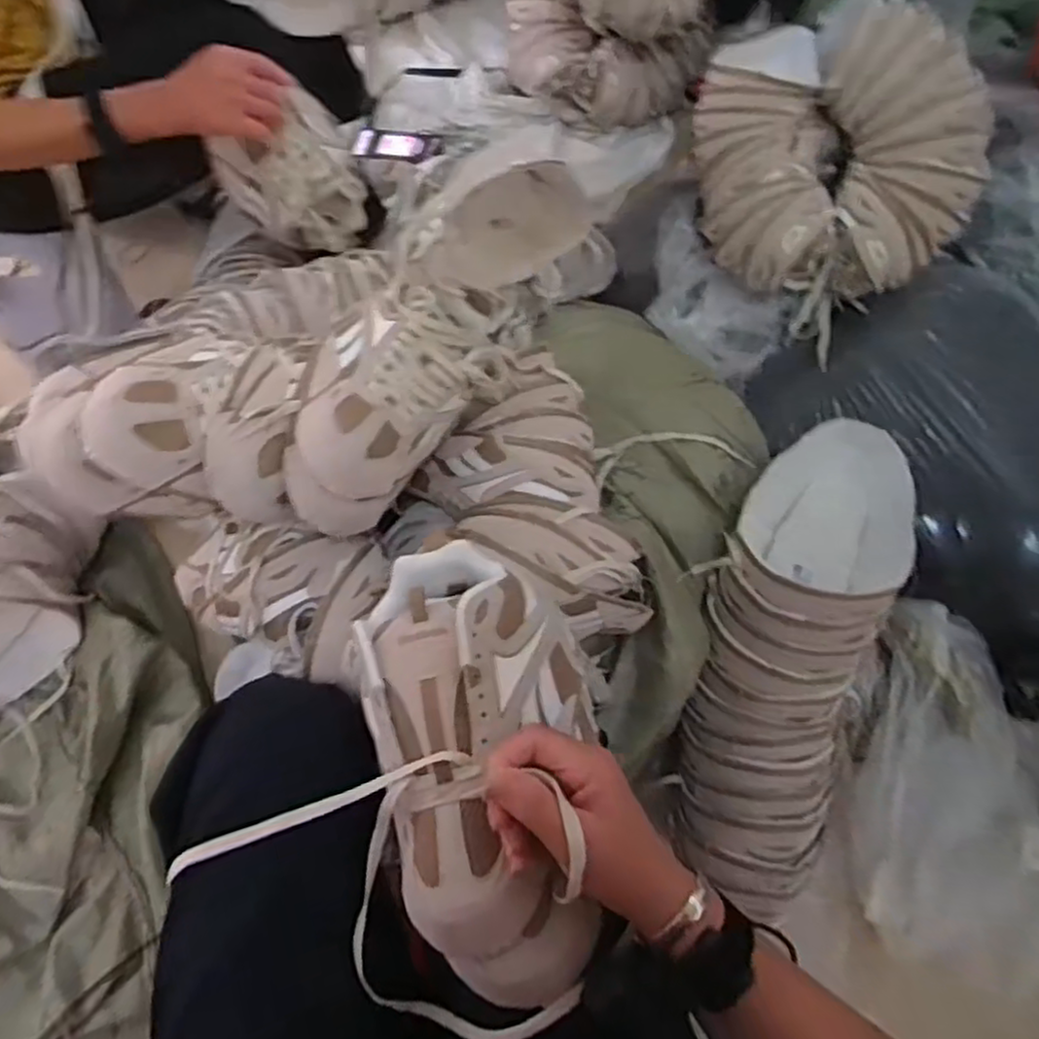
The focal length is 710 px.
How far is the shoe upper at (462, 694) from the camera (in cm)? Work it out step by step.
Endpoints: (447, 542), (543, 1006)
True span ≈ 30.3 cm
Span in pixels = sqrt((543 - 447)^2 + (1006 - 542)^2) = 474 px
Distance = focal length * true span / span in pixels = 710 * 30.3 / 474 = 45.4 cm
